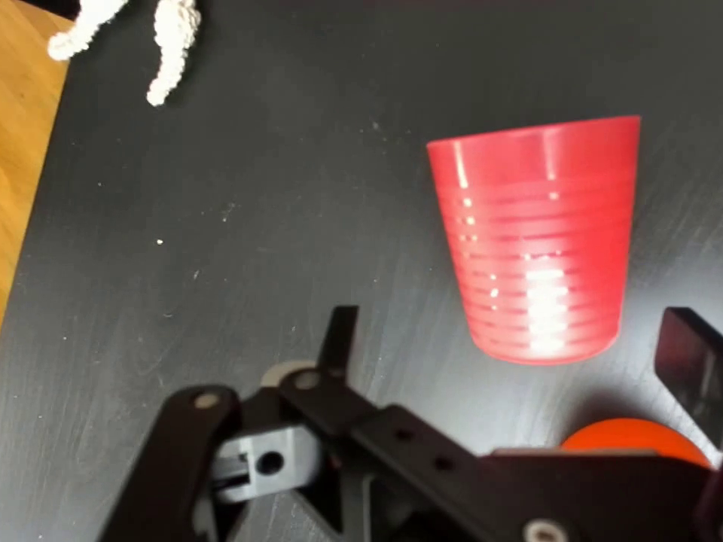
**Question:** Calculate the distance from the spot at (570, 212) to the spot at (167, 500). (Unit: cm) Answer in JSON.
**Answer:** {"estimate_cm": 14.2}

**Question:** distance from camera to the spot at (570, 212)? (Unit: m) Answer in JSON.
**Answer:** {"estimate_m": 0.175}

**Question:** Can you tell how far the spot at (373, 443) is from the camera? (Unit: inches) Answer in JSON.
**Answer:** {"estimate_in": 3.5}

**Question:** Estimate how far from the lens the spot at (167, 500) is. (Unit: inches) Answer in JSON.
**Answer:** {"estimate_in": 3.4}

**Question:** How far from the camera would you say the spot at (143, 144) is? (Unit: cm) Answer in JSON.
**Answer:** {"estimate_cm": 30.5}

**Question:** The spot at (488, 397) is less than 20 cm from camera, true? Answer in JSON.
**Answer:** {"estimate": false}

